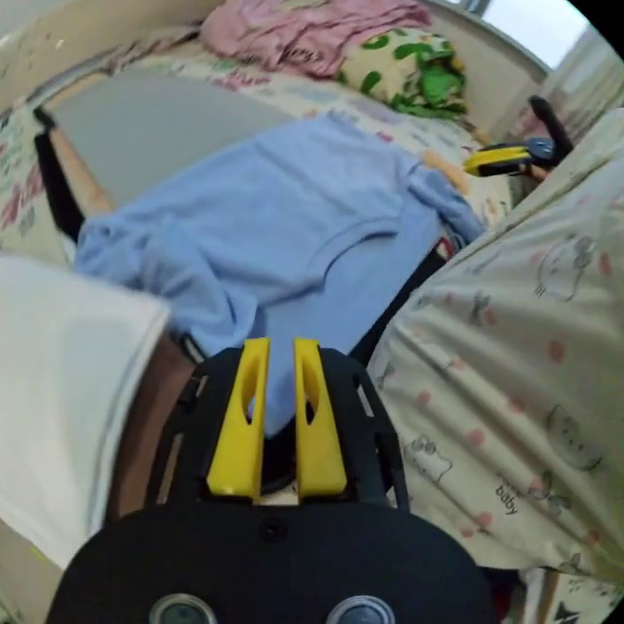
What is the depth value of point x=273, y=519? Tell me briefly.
I'd estimate 0.043 m.
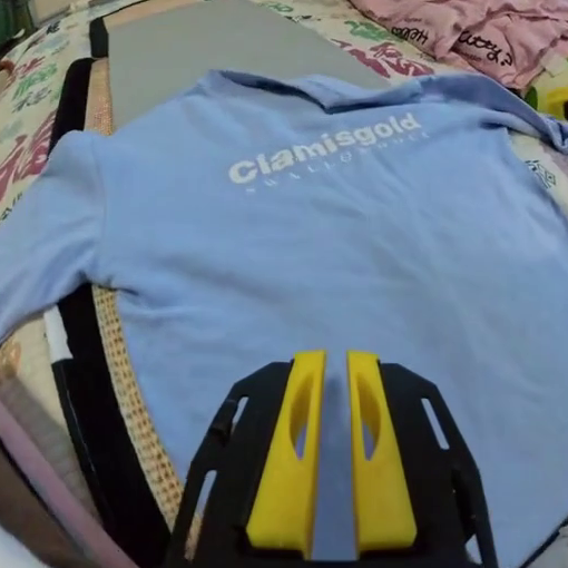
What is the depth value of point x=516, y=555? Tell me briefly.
I'd estimate 0.166 m.
